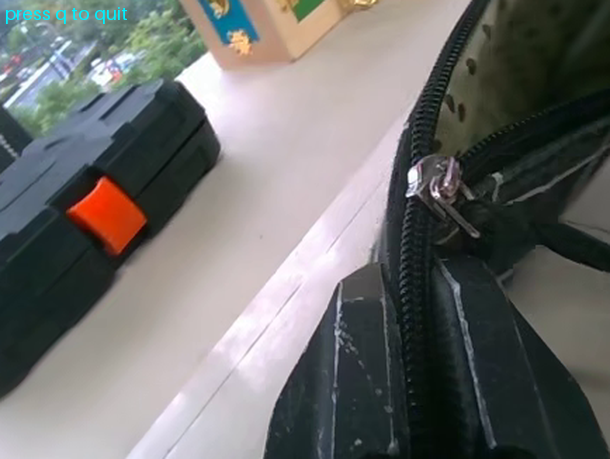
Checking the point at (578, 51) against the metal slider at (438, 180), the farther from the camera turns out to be the point at (578, 51).
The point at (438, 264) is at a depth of 3.1 in.
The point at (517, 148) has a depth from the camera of 4.0 in.
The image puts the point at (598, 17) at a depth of 5.1 in.
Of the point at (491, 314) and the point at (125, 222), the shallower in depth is the point at (491, 314).
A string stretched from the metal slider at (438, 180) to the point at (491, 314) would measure 0.9 in.
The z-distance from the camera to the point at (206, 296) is 11.1 in.
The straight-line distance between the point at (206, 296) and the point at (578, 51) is 8.1 in.
